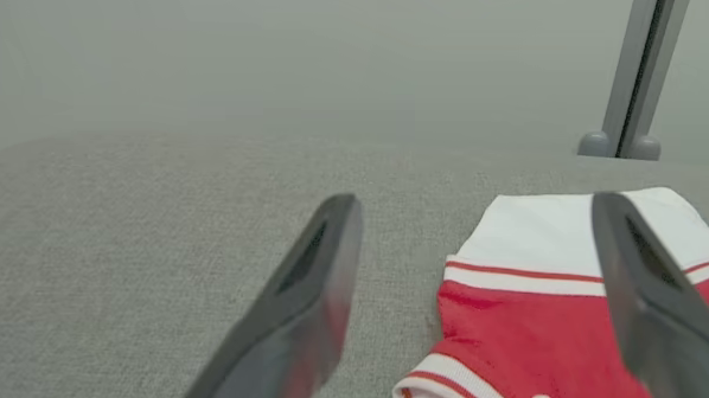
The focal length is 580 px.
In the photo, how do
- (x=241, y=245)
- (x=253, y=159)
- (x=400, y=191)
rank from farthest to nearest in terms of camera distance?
(x=253, y=159), (x=400, y=191), (x=241, y=245)

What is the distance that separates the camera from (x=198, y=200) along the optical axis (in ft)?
1.259

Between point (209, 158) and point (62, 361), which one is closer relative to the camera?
point (62, 361)

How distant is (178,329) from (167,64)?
0.592m

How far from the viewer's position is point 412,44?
736 mm

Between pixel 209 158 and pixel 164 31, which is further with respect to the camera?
pixel 164 31

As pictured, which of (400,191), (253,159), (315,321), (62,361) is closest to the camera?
(315,321)

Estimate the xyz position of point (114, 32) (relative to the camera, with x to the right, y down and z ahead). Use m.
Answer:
(-0.294, -0.210, 0.796)

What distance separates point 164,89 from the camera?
829mm

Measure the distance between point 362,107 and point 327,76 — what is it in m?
0.060

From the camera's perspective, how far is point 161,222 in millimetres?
366

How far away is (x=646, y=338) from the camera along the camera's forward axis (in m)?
0.074

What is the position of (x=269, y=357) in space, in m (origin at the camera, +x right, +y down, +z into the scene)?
(-0.010, 0.019, 0.075)

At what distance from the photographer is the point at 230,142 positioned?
18.20 inches

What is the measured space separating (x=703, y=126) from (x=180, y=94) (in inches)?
28.08

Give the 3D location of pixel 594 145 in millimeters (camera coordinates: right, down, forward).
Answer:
(334, -75, 768)

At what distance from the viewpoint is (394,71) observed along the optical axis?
760 mm

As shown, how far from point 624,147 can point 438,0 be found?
13.20 inches

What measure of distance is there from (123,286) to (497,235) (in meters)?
0.189

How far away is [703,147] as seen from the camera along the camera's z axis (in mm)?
742

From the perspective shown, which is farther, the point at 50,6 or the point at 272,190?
the point at 50,6

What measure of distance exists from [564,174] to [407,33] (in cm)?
38.5

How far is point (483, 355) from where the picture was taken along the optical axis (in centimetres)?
25.0
